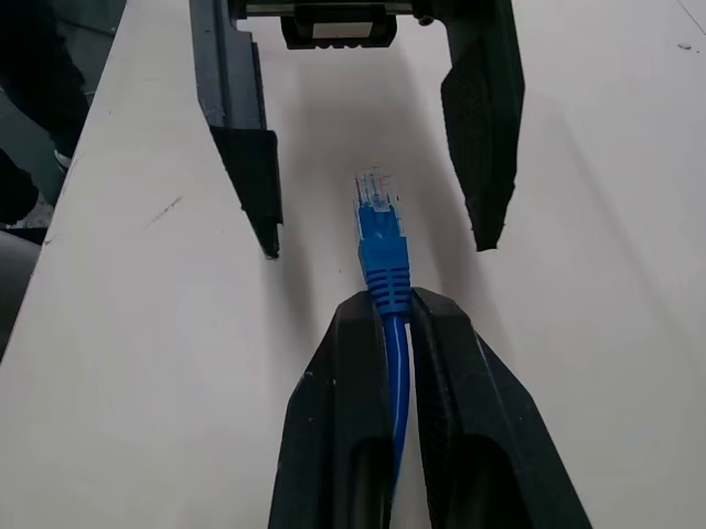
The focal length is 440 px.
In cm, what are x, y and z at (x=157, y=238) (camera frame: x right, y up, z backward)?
(-7.2, 1.0, -16.4)

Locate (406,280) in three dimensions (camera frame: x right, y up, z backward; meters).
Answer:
(0.013, -0.004, -0.100)

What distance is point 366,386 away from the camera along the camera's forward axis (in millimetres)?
65

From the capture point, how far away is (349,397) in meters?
0.063

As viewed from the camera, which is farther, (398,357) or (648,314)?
(648,314)

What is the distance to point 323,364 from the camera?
7.4 cm

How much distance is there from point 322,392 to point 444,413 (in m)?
0.019

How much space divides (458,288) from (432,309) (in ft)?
0.279

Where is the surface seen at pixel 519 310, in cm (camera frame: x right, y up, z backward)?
(6.4, -1.7, -16.2)

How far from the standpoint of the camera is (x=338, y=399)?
2.50 inches

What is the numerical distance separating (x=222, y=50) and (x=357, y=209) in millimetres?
51

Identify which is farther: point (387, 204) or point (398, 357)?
point (387, 204)

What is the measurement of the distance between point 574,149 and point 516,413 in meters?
0.182

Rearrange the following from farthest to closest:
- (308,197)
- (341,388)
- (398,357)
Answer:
(308,197), (398,357), (341,388)

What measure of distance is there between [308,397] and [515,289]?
121mm

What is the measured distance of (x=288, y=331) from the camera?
15.0 centimetres

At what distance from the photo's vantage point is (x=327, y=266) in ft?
0.537

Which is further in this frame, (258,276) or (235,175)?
(258,276)

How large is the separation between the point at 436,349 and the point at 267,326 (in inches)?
3.51

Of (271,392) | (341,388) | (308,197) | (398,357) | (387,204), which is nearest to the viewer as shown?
(341,388)

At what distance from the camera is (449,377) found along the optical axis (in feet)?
0.219

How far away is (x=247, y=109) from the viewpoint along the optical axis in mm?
102

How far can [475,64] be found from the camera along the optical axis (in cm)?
11.4
